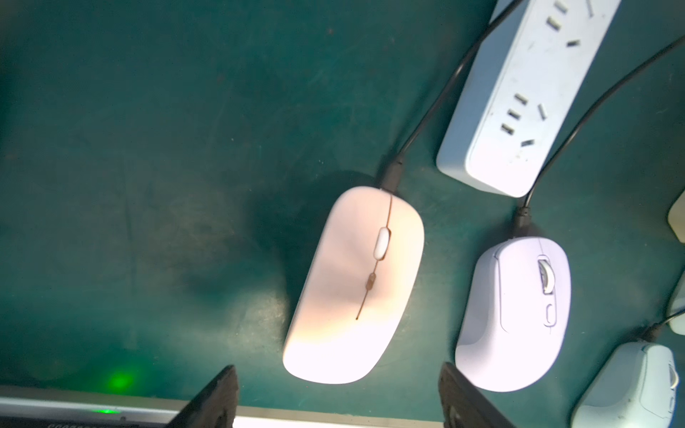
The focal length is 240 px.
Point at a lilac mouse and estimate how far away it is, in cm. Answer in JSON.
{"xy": [514, 315], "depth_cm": 14.0}
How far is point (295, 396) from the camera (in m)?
0.16
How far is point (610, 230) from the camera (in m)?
0.18
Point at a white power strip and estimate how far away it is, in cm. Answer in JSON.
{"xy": [518, 92], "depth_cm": 10.6}
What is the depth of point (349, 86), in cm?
11.7
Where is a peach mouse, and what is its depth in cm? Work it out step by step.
Location: (356, 289)
Edge pixels: (324, 383), (390, 193)
Size in the image = √((390 − 324)² + (383 − 193)²) = 201 px
Real size ≈ 10.5 cm
Distance from the camera = focal length × real size / size in the image = 240 × 10.5 / 201 = 12.5 cm
